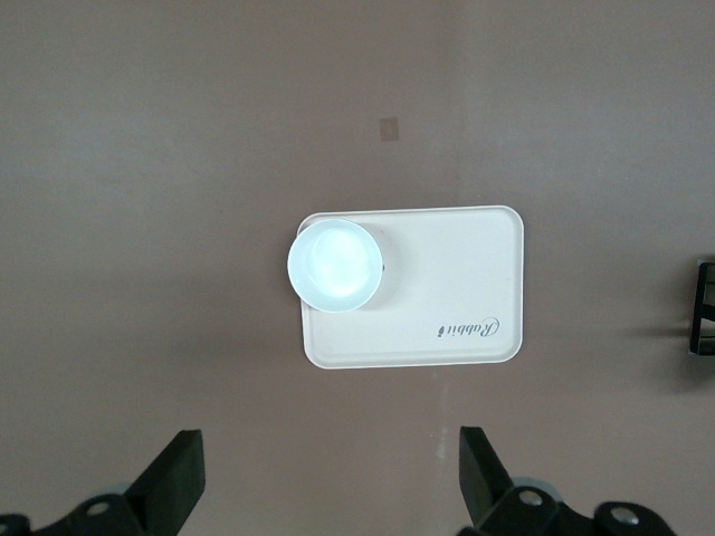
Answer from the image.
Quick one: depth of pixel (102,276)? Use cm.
60.3 centimeters.
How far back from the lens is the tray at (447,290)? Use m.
0.600 meters.
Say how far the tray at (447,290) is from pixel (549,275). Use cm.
14.2 centimeters.
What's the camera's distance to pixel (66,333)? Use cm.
61.6 centimeters.
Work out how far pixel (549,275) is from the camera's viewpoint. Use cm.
59.6 centimeters.
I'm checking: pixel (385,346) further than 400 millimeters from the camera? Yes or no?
Yes.
